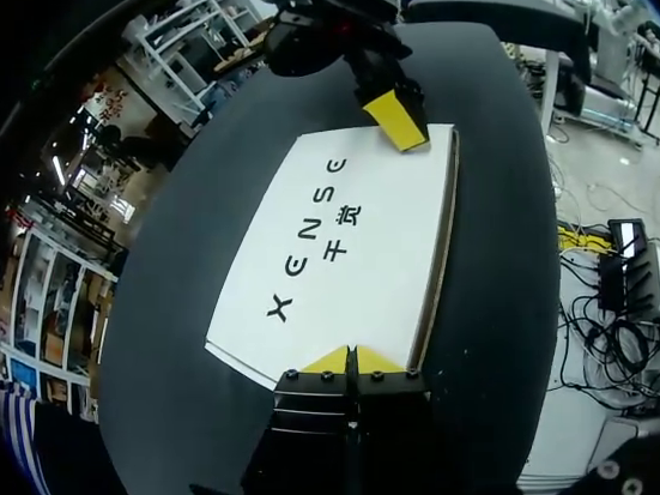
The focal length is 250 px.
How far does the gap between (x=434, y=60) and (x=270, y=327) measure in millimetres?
419

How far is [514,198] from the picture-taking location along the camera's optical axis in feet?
0.503

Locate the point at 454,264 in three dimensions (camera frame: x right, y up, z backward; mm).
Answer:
(84, -11, -156)

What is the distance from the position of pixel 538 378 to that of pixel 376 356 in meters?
0.108

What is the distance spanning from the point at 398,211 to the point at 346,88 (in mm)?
296

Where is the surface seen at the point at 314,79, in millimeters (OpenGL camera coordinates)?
(-36, 321, -406)

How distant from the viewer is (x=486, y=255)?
0.147 meters

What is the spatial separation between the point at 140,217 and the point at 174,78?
6.179 feet

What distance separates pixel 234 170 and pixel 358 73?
26.8 centimetres

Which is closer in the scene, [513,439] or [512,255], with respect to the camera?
[513,439]

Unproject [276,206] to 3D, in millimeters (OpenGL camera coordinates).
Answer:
(-42, 32, -194)

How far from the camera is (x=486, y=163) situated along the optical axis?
17.7 centimetres

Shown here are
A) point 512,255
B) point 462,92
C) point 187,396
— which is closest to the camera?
point 512,255

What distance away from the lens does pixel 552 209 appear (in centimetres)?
13.5

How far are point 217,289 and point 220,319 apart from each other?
0.095 metres

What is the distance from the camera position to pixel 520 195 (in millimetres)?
152

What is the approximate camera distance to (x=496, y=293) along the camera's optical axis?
13.4 centimetres

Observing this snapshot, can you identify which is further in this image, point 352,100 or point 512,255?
point 352,100

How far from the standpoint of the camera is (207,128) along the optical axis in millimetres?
551

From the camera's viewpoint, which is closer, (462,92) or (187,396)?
(187,396)

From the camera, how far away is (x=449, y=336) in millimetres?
137

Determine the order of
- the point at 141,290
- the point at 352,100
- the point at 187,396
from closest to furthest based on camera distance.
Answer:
the point at 187,396
the point at 352,100
the point at 141,290

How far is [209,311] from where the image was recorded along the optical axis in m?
0.242
